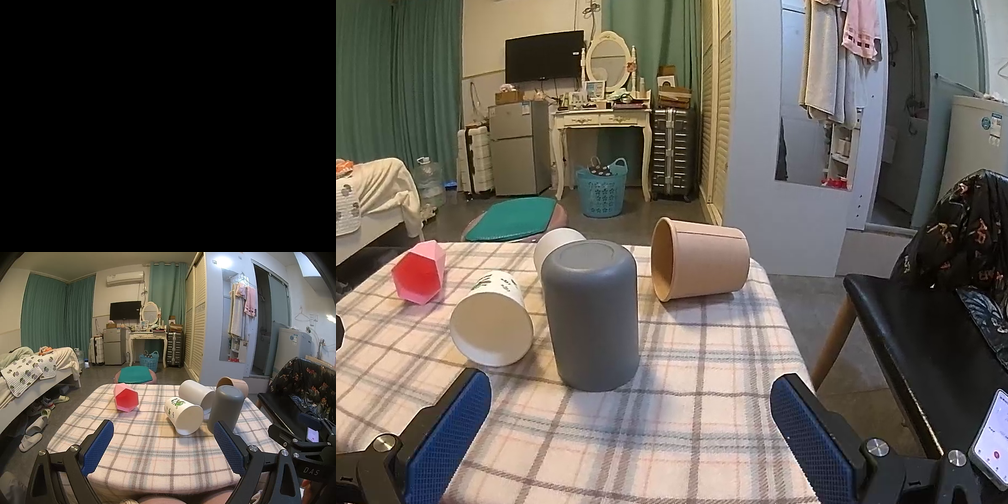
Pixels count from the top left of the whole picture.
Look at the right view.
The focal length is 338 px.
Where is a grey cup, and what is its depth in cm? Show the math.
Location: (590, 316)
Endpoints: (546, 317), (637, 299)
Apparent size = sqrt((637 - 546)^2 + (317 - 299)^2) = 93 px
Actual size: about 6.5 cm
Distance = focal length * actual size / apparent size = 338 * 6.5 / 93 = 23.6 cm
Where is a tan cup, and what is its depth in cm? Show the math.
Location: (701, 259)
Endpoints: (700, 223), (700, 296)
Apparent size = 296 - 223 = 73 px
Actual size: about 7.5 cm
Distance = focal length * actual size / apparent size = 338 * 7.5 / 73 = 34.7 cm
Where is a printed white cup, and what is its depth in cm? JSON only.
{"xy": [494, 323], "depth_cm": 26.2}
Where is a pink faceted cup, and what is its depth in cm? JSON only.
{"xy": [421, 273], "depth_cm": 34.7}
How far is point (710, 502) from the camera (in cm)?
16.5
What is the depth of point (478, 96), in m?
2.66
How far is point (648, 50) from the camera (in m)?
2.33
